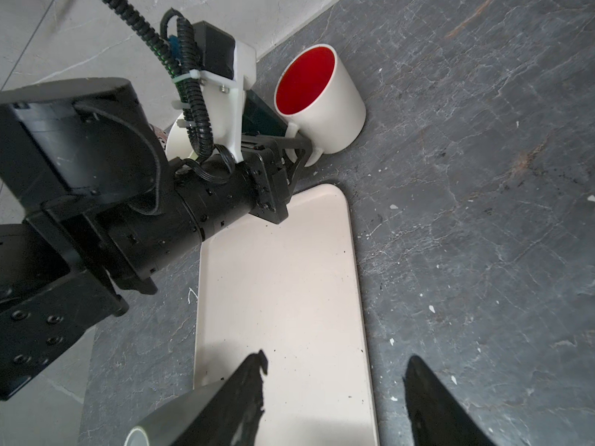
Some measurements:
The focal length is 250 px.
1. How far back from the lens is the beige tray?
32.2 cm.
